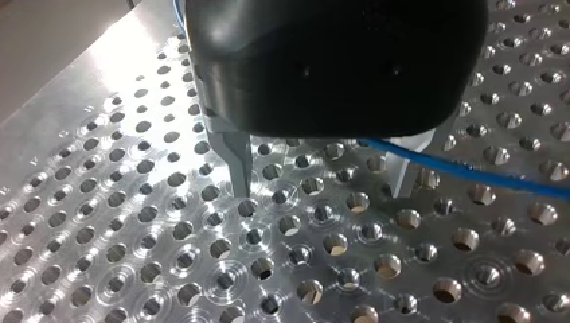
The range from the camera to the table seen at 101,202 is 7.4 inches.
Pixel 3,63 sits 11.4 inches from the camera.
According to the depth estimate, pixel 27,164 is 8.4 inches from the camera.
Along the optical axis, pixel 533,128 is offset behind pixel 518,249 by 1.1 inches.
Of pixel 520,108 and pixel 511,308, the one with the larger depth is pixel 520,108.
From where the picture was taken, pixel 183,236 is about 6.7 inches away.
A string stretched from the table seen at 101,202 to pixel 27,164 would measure 2.3 inches.
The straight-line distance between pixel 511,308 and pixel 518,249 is 0.8 inches.
